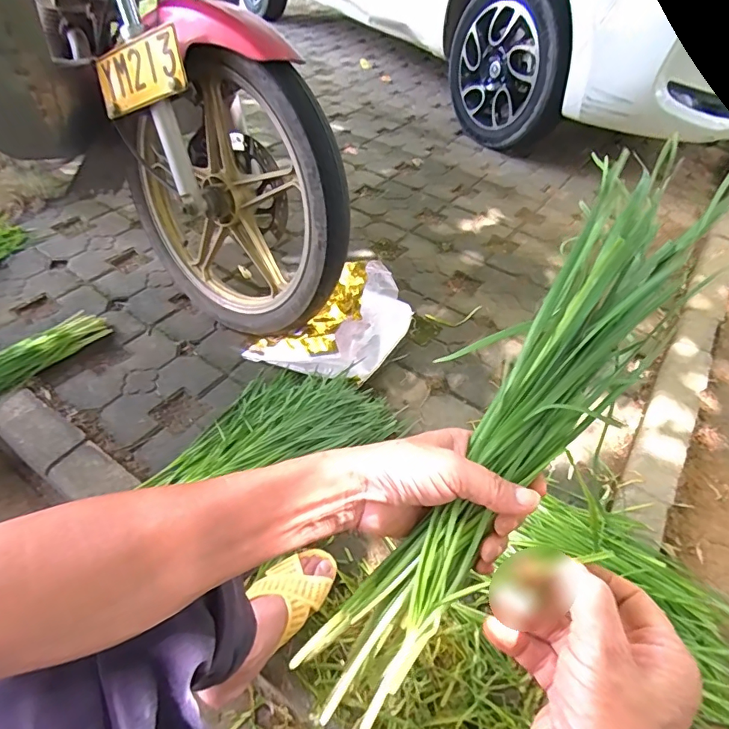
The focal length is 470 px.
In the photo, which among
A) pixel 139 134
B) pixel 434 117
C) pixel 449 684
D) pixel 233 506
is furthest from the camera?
pixel 434 117

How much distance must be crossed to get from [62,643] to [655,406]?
1.073 metres

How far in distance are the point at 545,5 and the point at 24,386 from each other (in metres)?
1.769

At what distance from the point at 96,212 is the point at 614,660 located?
156.7 centimetres

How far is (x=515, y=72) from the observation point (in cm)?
161.5

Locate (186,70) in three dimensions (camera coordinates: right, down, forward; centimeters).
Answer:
(-29.5, -48.8, 79.8)

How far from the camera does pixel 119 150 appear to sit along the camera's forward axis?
1.009 meters

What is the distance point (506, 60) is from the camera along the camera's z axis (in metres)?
1.641

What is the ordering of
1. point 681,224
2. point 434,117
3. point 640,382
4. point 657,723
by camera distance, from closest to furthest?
point 657,723
point 640,382
point 681,224
point 434,117

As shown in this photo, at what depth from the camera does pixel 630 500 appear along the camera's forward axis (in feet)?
2.670

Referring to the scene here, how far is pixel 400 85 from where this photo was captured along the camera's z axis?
7.492ft

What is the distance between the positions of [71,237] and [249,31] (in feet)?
2.534

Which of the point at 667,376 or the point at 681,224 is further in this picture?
the point at 681,224

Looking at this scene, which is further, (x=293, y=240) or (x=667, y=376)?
(x=293, y=240)

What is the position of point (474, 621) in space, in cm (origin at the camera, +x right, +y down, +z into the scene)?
(16.1, 37.7, 68.5)

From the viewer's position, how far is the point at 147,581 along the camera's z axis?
0.252m

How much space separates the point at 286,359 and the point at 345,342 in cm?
12.9

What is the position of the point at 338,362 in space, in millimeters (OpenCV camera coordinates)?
(-52, -4, 969)

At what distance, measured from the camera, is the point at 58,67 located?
92.6cm

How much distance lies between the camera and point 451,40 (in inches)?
70.55

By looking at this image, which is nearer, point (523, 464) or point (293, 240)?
point (523, 464)

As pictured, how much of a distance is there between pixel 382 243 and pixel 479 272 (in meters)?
0.290

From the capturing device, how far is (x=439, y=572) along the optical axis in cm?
28.3
